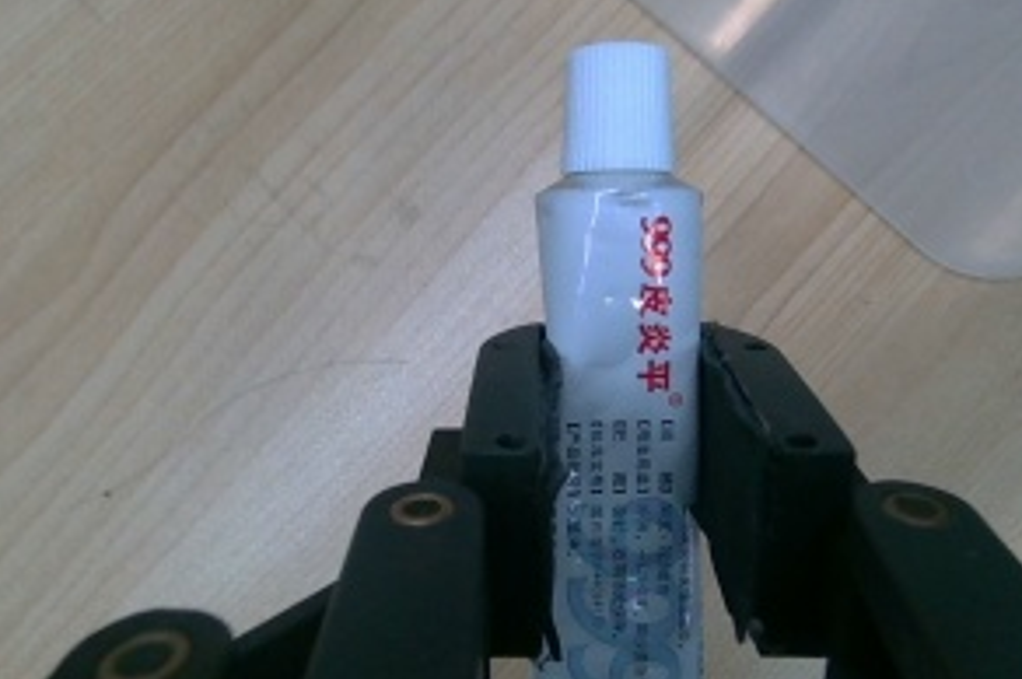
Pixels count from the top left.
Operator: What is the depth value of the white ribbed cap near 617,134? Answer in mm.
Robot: about 93 mm
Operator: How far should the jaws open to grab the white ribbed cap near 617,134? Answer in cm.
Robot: about 1.3 cm
